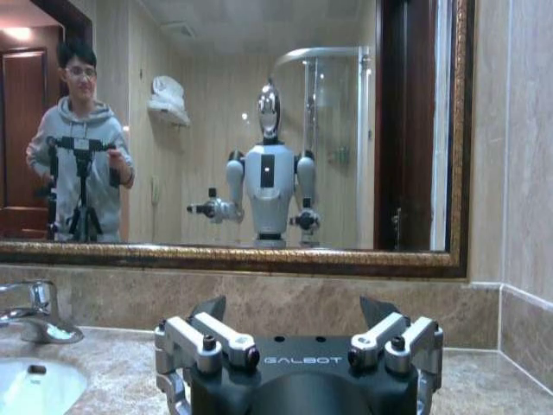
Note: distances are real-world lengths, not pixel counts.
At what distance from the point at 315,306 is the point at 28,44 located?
221.0cm

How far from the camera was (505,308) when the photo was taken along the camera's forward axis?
65.8 centimetres

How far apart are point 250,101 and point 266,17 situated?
0.588 m

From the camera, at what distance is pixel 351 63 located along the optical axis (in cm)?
210.7

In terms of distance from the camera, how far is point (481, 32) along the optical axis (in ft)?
2.227

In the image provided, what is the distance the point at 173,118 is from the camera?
7.474 ft

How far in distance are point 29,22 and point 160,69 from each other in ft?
2.583

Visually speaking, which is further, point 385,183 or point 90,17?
point 90,17

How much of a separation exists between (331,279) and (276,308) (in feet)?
0.488

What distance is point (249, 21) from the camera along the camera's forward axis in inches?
89.64

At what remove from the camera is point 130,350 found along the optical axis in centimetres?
65.6

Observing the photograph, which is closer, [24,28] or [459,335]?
[459,335]

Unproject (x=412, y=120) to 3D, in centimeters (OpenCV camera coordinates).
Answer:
(65.4, -33.7, 137.9)

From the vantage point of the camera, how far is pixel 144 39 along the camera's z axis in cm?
208.3

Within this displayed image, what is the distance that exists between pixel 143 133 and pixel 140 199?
365 mm

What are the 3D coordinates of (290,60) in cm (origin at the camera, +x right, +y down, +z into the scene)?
(8.9, -87.7, 217.7)

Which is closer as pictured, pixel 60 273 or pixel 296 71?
pixel 60 273

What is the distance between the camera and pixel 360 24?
225.5cm

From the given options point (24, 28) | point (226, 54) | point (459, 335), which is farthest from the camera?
point (226, 54)

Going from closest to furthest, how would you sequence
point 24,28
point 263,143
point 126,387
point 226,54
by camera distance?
point 126,387, point 263,143, point 24,28, point 226,54

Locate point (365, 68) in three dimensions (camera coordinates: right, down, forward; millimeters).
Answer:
(602, -747, 1954)

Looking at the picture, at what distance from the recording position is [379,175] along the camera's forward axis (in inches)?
61.89

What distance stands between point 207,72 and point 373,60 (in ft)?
5.045
